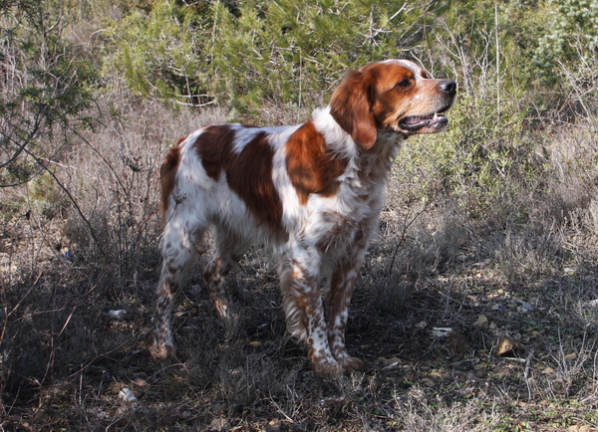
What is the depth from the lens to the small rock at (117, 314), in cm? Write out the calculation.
Edges: (107, 313), (127, 313)
Real span parallel to the image plane ≈ 11.5 cm
Span in pixels = 127 − 107 = 20 px
Focal length ≈ 600 px
Depth = focal length × real span ÷ span in pixels = 600 × 11.5 ÷ 20 = 345.0 cm
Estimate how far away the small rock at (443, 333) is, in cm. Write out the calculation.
Edges: (430, 331), (452, 331)
Real span parallel to the image plane ≈ 12.6 cm
Span in pixels = 452 − 430 = 22 px
Depth = focal length × real span ÷ span in pixels = 600 × 12.6 ÷ 22 = 343.6 cm
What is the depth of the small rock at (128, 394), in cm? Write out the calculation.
Edges: (118, 397), (135, 397)
Real span parallel to the image plane ≈ 7.7 cm
Span in pixels = 135 − 118 = 17 px
Depth = focal length × real span ÷ span in pixels = 600 × 7.7 ÷ 17 = 271.8 cm
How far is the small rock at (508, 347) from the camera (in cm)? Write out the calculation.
Edges: (495, 347), (519, 347)
Real span parallel to the image plane ≈ 12.6 cm
Span in pixels = 519 − 495 = 24 px
Depth = focal length × real span ÷ span in pixels = 600 × 12.6 ÷ 24 = 315.0 cm
